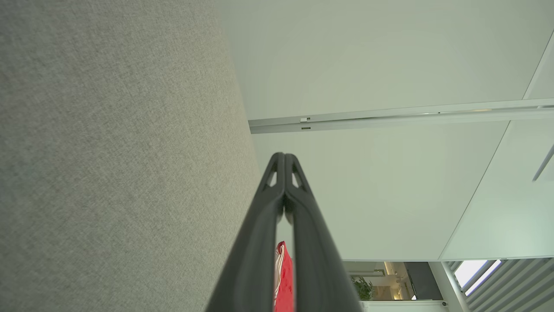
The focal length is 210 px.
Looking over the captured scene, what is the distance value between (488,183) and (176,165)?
1187mm

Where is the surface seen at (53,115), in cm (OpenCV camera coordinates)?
(-11.7, -1.8, 10.3)

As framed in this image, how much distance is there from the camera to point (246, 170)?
1.285 feet

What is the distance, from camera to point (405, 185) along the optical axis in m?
0.896

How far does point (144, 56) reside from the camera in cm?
16.3

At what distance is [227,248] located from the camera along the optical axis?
0.954 ft

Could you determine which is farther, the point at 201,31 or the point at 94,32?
the point at 201,31

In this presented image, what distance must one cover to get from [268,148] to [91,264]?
29.25 inches

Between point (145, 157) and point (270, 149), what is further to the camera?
point (270, 149)

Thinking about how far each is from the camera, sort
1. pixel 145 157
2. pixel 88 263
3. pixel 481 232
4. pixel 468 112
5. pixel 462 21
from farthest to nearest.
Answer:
pixel 481 232, pixel 468 112, pixel 462 21, pixel 145 157, pixel 88 263

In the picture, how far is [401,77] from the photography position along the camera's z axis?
0.669 metres

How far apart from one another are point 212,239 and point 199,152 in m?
0.106

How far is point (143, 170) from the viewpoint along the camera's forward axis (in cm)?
16.0

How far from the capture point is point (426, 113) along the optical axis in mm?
726

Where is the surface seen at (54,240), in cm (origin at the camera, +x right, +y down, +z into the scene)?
(-11.8, 4.7, 10.4)

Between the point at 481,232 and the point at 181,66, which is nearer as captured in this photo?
the point at 181,66

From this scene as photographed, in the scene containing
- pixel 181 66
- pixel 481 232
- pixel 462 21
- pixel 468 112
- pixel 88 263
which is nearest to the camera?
pixel 88 263

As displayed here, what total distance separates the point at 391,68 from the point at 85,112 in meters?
0.754

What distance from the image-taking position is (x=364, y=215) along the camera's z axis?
1.014 m

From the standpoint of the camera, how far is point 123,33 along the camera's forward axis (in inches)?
5.67

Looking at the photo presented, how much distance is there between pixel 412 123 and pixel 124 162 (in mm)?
845

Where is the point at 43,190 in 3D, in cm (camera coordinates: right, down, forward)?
(-11.8, 2.0, 10.0)

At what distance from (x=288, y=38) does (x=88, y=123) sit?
61.9 cm
